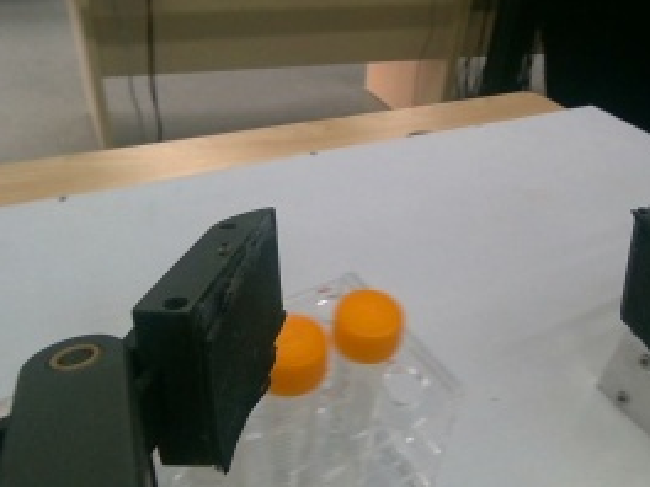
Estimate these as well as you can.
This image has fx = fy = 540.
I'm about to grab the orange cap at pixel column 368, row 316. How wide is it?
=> Something like 19mm.
